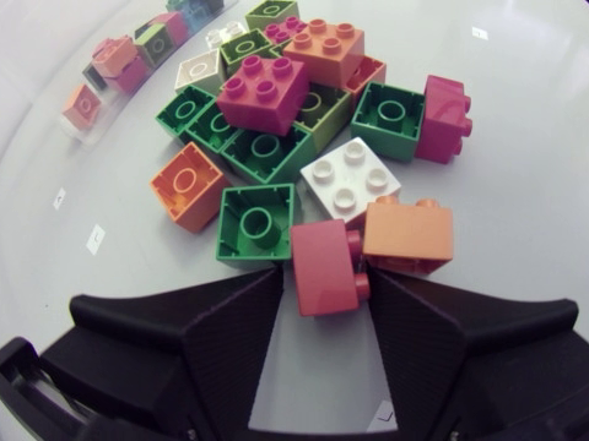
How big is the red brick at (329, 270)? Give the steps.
Real size ≈ 3.2 cm
Edge pixels: (323, 222), (335, 311)
Size in pixels = √((335 - 323)² + (311 - 222)²) = 90 px
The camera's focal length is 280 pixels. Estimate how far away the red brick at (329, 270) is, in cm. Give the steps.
Distance = focal length · real size / size in pixels = 280 · 3.2 / 90 = 10.0 cm
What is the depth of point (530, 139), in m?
0.137
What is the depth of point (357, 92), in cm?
13.3
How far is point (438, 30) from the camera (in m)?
0.188
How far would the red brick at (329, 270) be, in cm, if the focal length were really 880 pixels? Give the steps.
Distance = focal length · real size / size in pixels = 880 · 3.2 / 90 = 31.3 cm
